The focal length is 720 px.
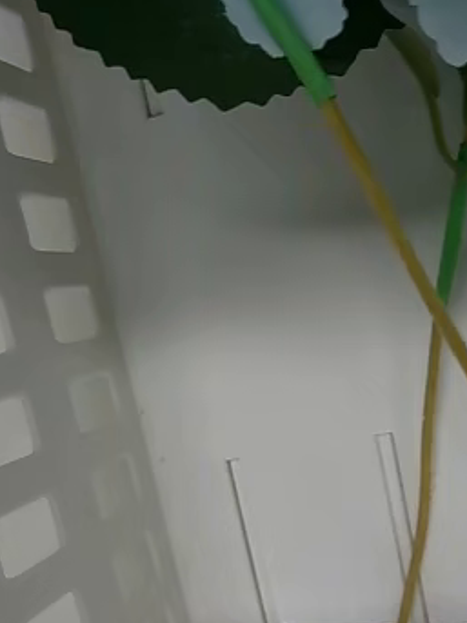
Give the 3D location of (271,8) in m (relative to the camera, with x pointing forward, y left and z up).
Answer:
(0.121, -0.006, 0.048)

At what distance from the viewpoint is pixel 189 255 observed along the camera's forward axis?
220 millimetres

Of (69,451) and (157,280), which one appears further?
(157,280)

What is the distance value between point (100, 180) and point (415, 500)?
134mm

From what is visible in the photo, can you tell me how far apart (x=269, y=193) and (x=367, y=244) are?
32mm

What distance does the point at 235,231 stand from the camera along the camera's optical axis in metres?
0.215

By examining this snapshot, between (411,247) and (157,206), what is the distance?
0.251ft

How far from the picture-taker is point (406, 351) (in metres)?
0.201

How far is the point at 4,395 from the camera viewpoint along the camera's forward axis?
0.174 metres

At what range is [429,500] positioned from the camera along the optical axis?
20.0 cm

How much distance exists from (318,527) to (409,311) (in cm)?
7.1

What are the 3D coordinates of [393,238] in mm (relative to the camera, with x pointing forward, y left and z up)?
(198, -44, 20)

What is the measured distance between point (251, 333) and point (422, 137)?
0.073m

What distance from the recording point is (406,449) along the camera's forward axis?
7.96 inches

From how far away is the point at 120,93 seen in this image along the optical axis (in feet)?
0.734

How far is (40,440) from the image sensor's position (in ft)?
0.598

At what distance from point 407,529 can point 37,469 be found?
0.106m

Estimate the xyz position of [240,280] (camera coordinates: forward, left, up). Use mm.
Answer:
(215, -2, 9)

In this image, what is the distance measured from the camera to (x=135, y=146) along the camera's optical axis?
223mm

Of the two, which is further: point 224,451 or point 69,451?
point 224,451
